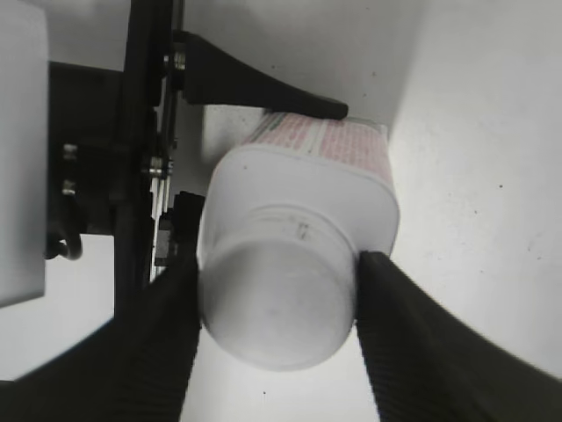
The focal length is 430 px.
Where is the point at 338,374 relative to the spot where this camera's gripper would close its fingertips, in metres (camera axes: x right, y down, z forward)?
(0.036, 0.087, 0.151)

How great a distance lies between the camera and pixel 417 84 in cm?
19.5

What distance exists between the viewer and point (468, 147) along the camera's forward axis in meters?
0.201

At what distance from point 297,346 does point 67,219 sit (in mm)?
100

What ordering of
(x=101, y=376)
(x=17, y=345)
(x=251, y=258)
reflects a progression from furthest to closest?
(x=17, y=345), (x=251, y=258), (x=101, y=376)

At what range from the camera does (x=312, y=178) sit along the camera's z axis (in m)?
0.118

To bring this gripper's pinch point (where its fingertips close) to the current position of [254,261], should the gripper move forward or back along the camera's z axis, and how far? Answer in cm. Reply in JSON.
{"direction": "back", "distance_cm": 2.3}

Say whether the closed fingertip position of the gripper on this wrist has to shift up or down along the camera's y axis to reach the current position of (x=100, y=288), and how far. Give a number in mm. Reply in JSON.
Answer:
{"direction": "down", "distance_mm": 36}

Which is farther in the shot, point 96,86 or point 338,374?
point 338,374

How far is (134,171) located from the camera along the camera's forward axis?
0.150 meters

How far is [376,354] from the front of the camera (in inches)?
4.04

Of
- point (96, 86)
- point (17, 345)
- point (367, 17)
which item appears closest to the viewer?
point (96, 86)

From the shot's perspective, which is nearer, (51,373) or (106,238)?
(51,373)

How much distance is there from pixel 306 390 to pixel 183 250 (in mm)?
162

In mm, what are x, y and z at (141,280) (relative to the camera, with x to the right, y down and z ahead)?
(-64, 38, 195)

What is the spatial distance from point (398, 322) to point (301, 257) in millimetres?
24

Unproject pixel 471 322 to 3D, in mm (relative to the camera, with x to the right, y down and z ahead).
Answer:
(103, 70, 239)

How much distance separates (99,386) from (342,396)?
0.811 feet

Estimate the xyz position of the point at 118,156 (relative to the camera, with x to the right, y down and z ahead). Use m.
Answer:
(-0.055, -0.013, 0.145)

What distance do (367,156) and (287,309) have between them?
5.7cm

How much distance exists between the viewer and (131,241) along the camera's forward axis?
0.576 feet

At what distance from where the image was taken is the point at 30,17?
0.090 metres

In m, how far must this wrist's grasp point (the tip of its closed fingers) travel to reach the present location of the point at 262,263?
0.025

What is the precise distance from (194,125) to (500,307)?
18.8cm

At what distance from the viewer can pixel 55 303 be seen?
29.7 cm

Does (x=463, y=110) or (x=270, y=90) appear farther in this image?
(x=463, y=110)

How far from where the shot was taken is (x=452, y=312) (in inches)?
9.39
